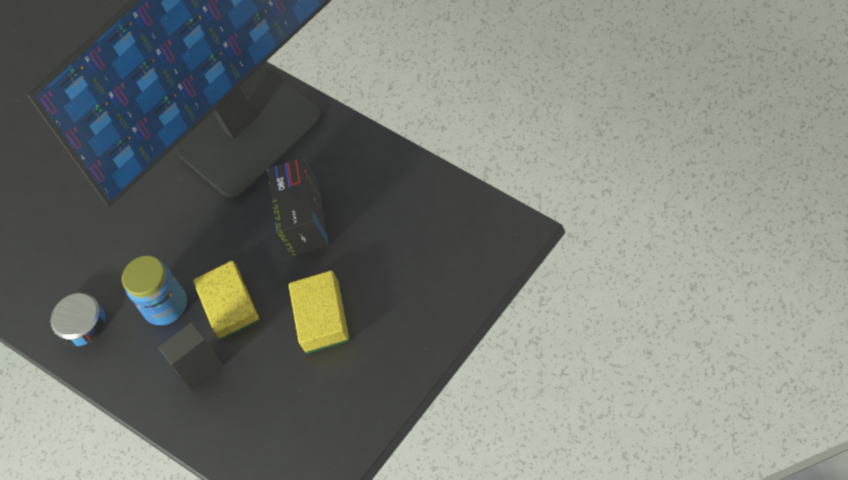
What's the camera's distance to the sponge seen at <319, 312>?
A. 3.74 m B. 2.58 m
A. 3.74 m
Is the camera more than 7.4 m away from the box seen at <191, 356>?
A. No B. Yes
A. No
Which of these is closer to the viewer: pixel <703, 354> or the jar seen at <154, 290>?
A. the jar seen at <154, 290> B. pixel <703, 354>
A. the jar seen at <154, 290>
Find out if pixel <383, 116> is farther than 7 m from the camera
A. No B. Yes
A. No
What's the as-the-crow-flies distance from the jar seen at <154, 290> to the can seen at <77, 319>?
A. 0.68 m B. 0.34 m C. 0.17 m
C. 0.17 m
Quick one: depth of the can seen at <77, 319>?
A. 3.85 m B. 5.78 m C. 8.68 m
A. 3.85 m
